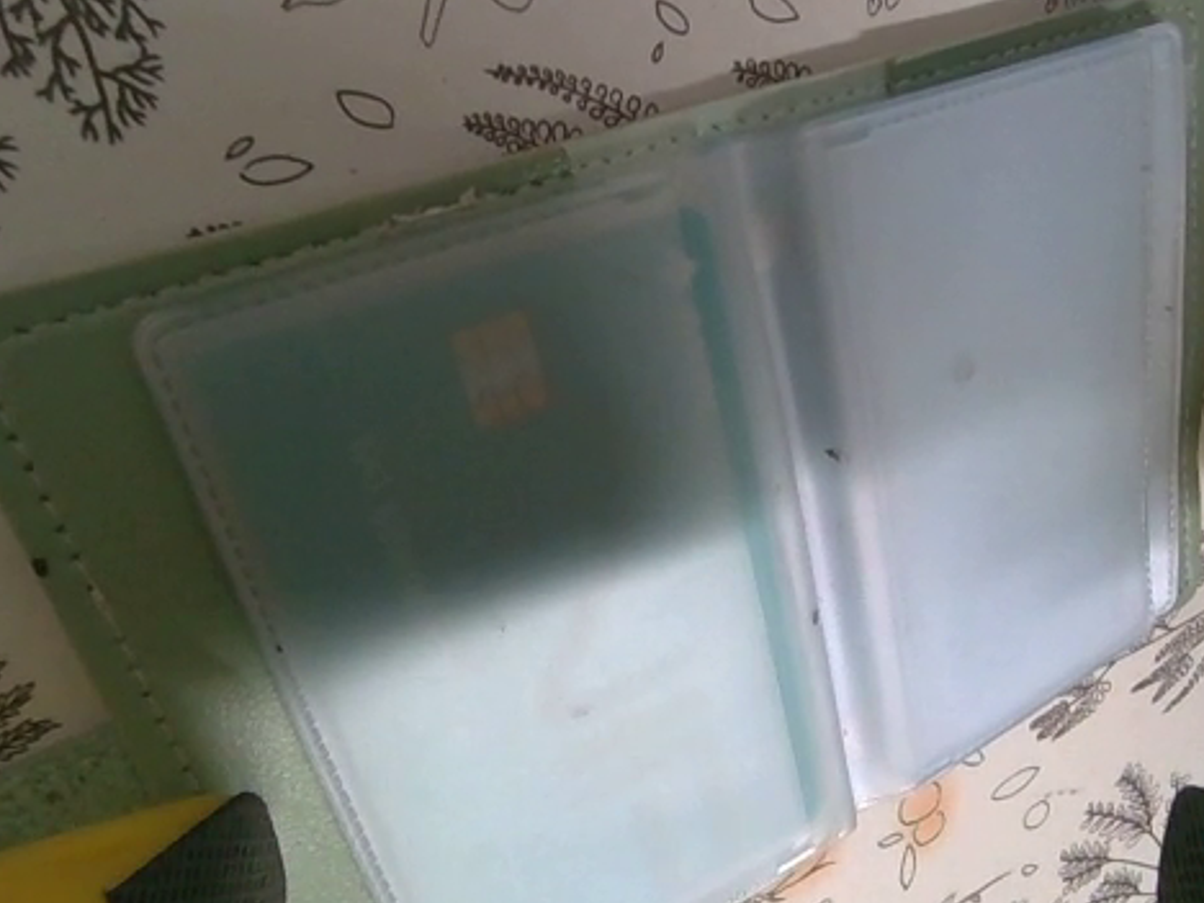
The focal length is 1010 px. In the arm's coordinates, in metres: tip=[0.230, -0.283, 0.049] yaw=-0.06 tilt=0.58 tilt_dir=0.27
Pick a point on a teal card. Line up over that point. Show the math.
Teal card: pixel (461, 626)
Going straight down, the gripper lands at: (566, 691)
Offset right in the picture: about -0.013 m
Offset up in the picture: about 0.011 m
Picture right, in the arm's axes = (cos(yaw), sin(yaw)) = (cos(-0.06), sin(-0.06)) = (0.998, -0.060)
Picture up, in the arm's axes = (-sin(yaw), cos(yaw)) = (0.060, 0.998)
Move = offset right * picture right + offset up * picture up = -0.013 * (0.998, -0.060) + 0.011 * (0.060, 0.998) = (-0.012, 0.012) m
Target = tip + move = (0.230, -0.283) + (-0.012, 0.012) = (0.218, -0.271) m
Distance to move = sqrt((-0.012)^2 + 0.012^2) = 0.017 m
Lined up before moving (within 0.02 m)? 0.017 < 0.02, so yes
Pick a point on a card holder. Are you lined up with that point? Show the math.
Card holder: pixel (24, 446)
Going straight down, the gripper lands at: (566, 691)
Offset right in the picture: about -0.050 m
Offset up in the picture: about 0.038 m
Picture right, in the arm's axes = (cos(yaw), sin(yaw)) = (cos(-0.06), sin(-0.06)) = (0.998, -0.060)
Picture up, in the arm's axes = (-sin(yaw), cos(yaw)) = (0.060, 0.998)
Move = offset right * picture right + offset up * picture up = -0.050 * (0.998, -0.060) + 0.038 * (0.060, 0.998) = (-0.048, 0.041) m
Target = tip + move = (0.230, -0.283) + (-0.048, 0.041) = (0.182, -0.242) m
Distance to move = sqrt((-0.048)^2 + 0.041^2) = 0.063 m
Lined up (within 0.02 m)? 0.063 >= 0.02, so no
